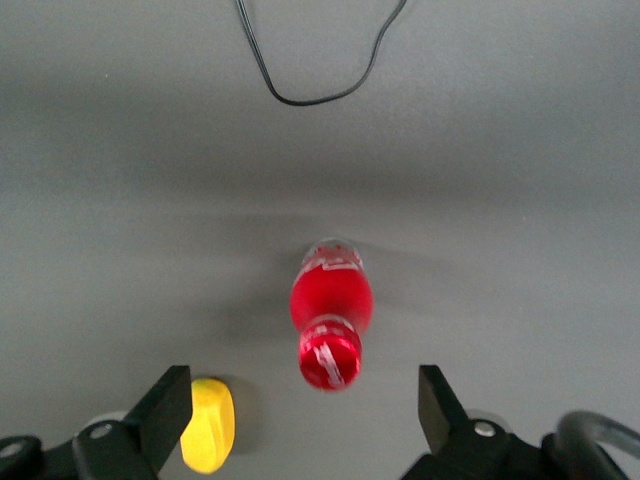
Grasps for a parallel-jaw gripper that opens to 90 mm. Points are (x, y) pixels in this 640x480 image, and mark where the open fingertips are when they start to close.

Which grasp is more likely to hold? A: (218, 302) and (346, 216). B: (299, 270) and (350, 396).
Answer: B

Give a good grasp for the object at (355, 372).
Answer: [[280, 334], [380, 334]]

